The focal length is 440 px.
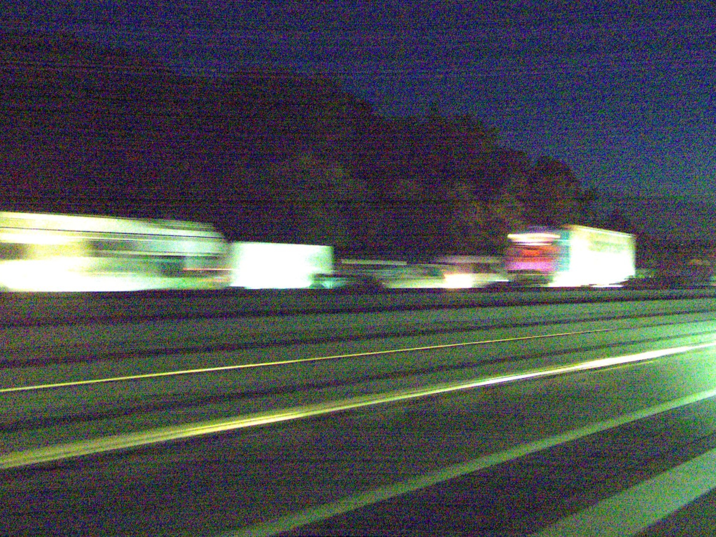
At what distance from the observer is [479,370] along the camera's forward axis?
4.11m

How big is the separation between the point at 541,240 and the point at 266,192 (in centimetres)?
3919

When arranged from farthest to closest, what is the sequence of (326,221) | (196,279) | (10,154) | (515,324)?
1. (10,154)
2. (326,221)
3. (196,279)
4. (515,324)

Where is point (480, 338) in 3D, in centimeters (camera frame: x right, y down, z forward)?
(112, 62, 410)

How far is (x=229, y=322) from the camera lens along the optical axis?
108 inches

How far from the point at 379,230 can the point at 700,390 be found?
6158 cm

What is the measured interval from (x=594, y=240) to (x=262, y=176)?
46.2 m

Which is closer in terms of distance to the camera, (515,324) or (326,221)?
(515,324)

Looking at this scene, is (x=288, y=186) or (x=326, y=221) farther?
(x=288, y=186)

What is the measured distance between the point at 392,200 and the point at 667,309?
7141 centimetres

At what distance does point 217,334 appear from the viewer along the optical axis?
2.72 meters

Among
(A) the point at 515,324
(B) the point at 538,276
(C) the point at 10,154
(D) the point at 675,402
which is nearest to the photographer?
(A) the point at 515,324

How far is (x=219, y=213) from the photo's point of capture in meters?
52.7

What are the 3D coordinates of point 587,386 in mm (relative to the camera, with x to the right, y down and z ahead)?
(2710, 1349, 5352)

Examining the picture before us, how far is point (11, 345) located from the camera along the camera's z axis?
2119 mm

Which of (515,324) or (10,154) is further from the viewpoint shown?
(10,154)

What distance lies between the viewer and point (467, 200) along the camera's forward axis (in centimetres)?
7282

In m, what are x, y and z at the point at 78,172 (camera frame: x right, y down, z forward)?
(-40.90, -13.55, 62.61)

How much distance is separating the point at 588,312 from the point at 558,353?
81 cm

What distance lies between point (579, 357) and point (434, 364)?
7.08 ft

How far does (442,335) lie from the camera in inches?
150

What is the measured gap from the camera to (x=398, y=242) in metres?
68.3

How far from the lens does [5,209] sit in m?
47.1
